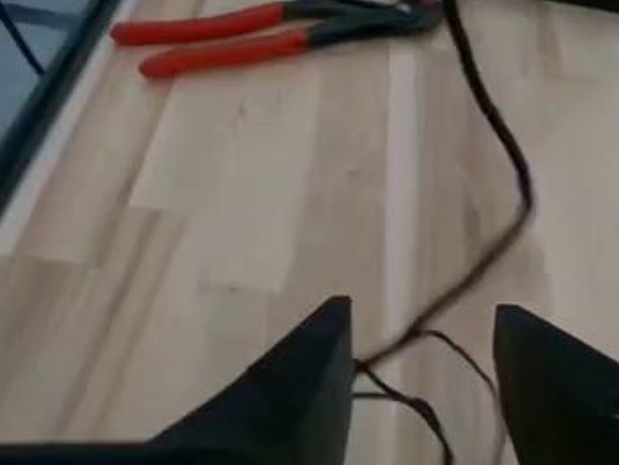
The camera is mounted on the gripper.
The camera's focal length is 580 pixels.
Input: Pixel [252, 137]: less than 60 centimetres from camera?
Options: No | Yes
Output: Yes
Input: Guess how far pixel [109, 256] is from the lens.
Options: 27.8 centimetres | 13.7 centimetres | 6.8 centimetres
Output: 27.8 centimetres
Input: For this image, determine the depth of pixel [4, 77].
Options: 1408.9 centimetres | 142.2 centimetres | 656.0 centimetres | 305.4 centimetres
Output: 142.2 centimetres
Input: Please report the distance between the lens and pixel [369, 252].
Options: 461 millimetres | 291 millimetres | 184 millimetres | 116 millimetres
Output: 291 millimetres
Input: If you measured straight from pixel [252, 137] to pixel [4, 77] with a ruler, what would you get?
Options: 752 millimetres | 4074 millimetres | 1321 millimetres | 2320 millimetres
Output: 1321 millimetres
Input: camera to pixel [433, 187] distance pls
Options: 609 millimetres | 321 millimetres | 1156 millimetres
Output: 321 millimetres
